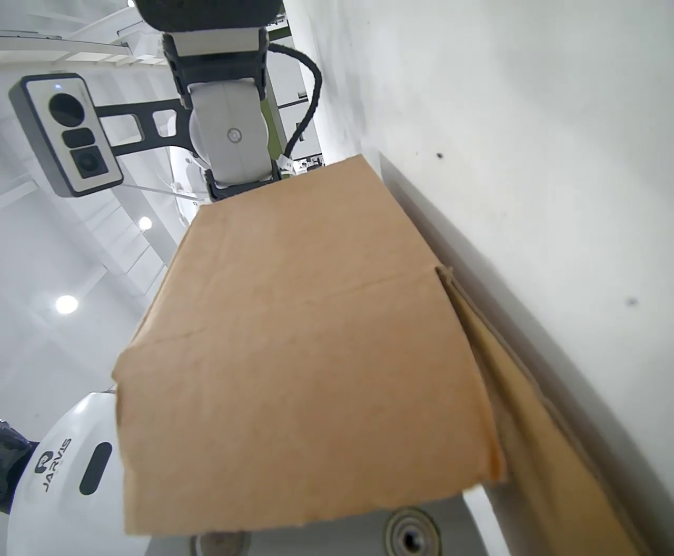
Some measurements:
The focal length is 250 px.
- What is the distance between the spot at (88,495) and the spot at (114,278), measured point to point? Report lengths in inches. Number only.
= 208.0
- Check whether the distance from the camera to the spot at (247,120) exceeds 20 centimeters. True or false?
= false
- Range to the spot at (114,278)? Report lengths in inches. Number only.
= 169.8
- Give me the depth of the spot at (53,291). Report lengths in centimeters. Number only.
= 338.1
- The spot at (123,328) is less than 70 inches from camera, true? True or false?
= false
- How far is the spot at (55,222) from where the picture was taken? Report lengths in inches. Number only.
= 140.7
